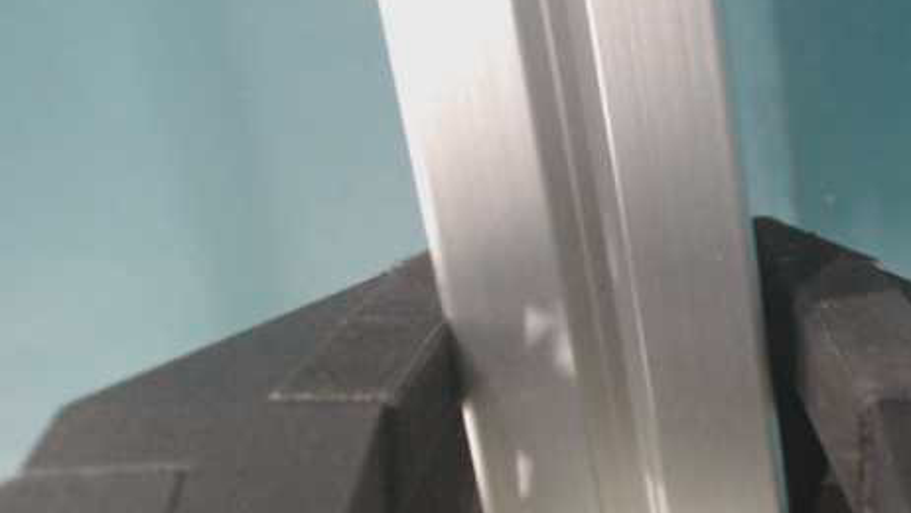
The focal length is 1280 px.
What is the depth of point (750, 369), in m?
0.117
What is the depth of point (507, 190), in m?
0.113
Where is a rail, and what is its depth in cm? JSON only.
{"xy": [574, 206], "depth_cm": 11.4}
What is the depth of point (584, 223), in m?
0.115
